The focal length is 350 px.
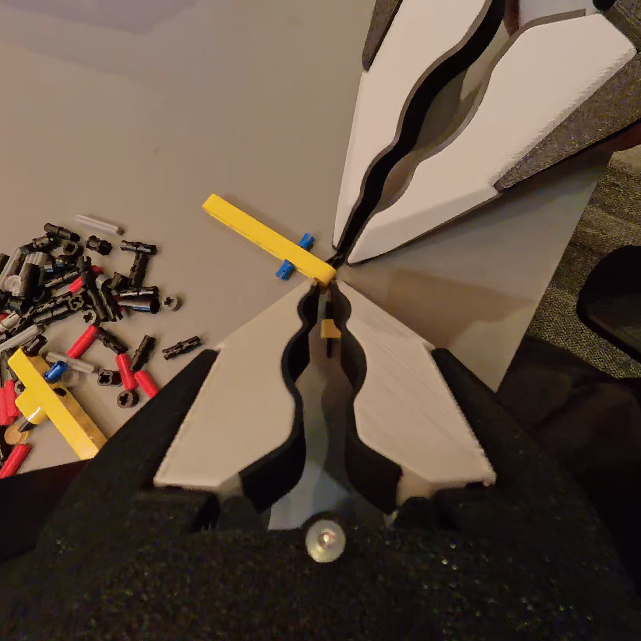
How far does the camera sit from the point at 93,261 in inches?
6.74

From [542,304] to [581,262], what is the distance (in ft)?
0.503

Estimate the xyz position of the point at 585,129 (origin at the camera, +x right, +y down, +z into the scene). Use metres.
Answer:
(0.069, -0.050, 0.089)

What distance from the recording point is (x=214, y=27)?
19.6cm

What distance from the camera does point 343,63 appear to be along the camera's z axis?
0.182 m

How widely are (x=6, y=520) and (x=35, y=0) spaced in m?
0.293

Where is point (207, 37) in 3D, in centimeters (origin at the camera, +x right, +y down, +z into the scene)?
(-6.2, -15.8, 19.5)

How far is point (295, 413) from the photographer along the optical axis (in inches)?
3.04

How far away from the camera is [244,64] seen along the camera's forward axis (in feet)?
0.618

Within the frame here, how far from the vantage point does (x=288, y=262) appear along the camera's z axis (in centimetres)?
15.5

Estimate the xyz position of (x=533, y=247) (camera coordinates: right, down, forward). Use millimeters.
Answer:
(94, -32, 150)

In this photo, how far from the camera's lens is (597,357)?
0.816m

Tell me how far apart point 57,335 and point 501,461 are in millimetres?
184

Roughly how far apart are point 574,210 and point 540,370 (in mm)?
155

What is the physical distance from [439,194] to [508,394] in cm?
19.3

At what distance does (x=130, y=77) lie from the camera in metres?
0.194

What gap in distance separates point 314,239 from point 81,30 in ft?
0.636

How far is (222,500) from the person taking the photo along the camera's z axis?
63mm
